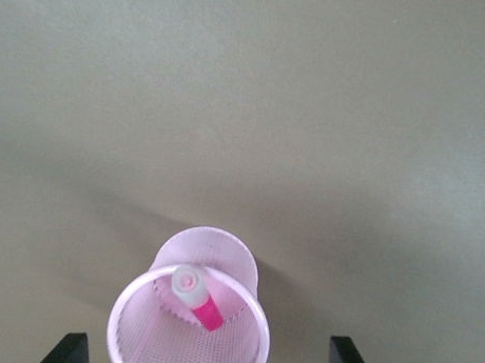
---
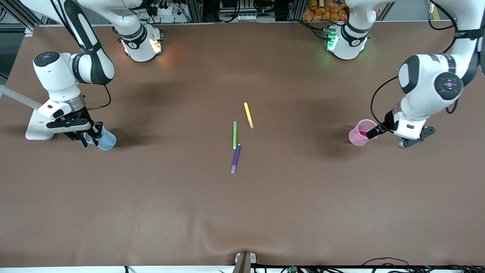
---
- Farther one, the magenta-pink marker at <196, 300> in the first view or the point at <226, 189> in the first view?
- The point at <226, 189> in the first view.
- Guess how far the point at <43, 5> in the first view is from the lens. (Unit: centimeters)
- Approximately 28.8 centimetres.
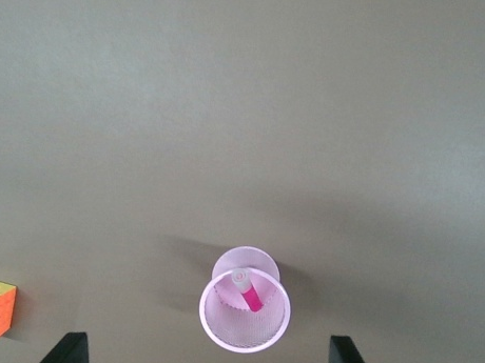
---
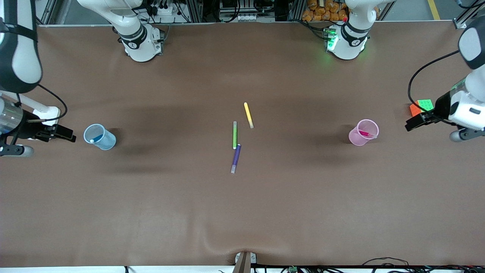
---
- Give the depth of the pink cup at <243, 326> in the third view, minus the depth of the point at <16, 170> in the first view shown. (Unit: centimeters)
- 14.7 centimetres.
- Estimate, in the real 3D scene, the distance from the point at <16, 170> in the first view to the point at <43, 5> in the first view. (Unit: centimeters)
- Approximately 12.0 centimetres.
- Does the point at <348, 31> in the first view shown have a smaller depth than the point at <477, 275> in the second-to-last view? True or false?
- True.
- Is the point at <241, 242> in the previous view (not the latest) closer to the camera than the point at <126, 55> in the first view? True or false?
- False.
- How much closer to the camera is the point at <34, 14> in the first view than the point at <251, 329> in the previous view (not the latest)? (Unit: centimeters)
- 15.6 centimetres.
